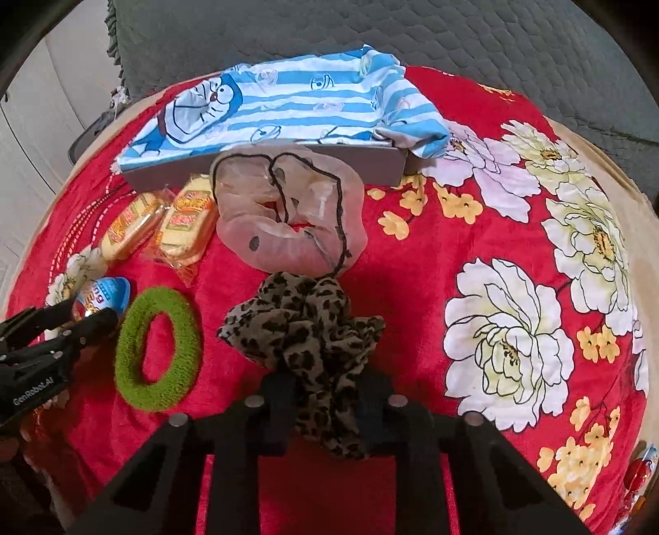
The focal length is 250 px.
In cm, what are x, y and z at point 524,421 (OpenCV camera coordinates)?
(11.4, 7.8, 9.7)

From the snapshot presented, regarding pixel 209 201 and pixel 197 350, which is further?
pixel 209 201

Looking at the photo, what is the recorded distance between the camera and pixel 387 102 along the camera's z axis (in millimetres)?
205

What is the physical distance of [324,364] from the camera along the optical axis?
9.7 centimetres

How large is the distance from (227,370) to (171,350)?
4.3cm

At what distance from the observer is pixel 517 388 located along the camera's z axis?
0.107 m

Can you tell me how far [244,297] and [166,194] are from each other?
148mm

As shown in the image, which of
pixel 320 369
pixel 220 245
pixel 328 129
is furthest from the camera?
pixel 328 129

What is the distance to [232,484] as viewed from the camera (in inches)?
1.72

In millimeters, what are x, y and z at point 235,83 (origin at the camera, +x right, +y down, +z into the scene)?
(-146, -322, 281)

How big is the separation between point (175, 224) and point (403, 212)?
17.0 centimetres

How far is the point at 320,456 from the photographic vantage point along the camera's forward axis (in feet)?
0.357

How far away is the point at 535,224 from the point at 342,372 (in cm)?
19.4

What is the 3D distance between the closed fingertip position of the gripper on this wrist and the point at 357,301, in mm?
36

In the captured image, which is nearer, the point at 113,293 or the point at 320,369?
the point at 320,369

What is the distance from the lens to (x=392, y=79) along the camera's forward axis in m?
0.198

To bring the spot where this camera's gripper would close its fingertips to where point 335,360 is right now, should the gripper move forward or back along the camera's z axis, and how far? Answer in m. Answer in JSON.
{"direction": "back", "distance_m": 0.030}

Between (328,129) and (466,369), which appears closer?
(466,369)

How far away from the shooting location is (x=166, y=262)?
16.1 cm

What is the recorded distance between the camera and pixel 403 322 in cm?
13.7

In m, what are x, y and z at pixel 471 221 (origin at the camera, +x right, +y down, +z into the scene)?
(0.102, -0.047, 0.154)

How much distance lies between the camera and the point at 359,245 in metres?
0.134

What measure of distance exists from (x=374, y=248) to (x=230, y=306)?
99mm

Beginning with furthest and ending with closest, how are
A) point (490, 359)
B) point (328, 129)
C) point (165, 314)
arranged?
1. point (328, 129)
2. point (165, 314)
3. point (490, 359)

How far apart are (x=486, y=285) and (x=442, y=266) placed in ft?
0.103

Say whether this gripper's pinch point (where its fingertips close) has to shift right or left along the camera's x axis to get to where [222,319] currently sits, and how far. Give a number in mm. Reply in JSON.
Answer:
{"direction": "left", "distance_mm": 66}

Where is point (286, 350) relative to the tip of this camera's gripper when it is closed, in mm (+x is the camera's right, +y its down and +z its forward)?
(-18, -11, -31)
